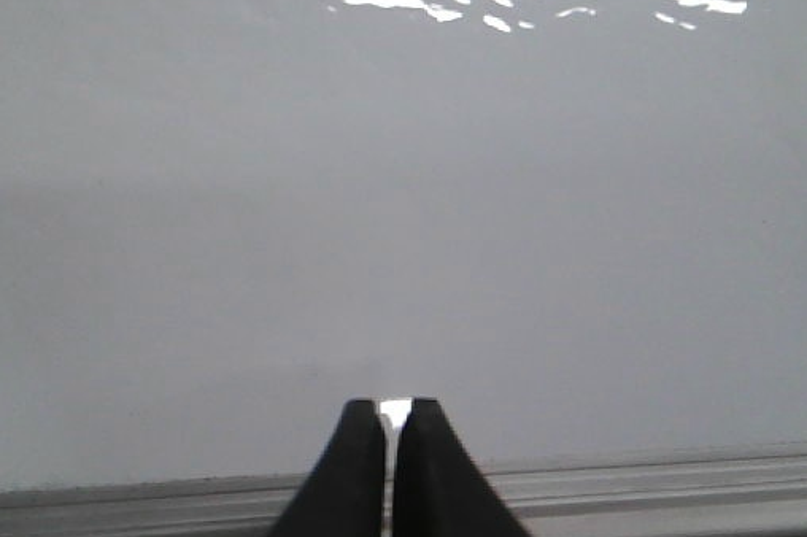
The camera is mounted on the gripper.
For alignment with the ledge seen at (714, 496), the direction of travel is right.
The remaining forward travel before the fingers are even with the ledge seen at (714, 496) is 28 mm.
